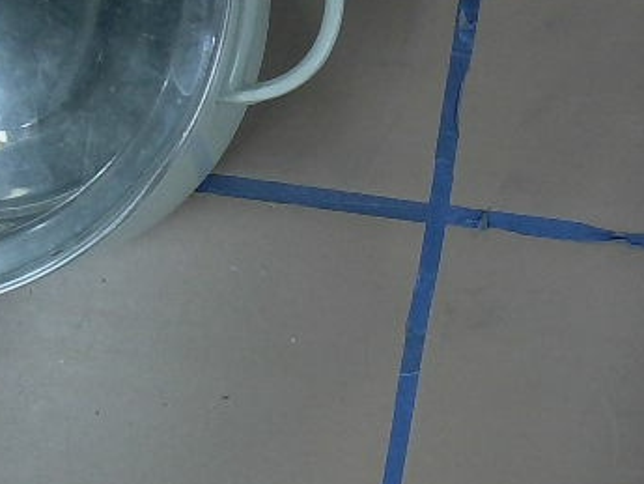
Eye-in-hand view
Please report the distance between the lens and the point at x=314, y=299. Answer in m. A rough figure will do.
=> 0.44
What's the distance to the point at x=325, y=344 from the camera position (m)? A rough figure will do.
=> 0.44
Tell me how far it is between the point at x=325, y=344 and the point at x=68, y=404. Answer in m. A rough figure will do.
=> 0.14
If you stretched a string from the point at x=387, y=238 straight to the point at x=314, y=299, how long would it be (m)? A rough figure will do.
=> 0.05
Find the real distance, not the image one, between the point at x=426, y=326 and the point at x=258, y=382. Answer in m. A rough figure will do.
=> 0.09
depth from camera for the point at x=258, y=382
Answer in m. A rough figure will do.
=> 0.45
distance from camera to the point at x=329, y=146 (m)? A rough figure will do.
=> 0.43
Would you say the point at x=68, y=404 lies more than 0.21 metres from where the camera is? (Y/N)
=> Y.
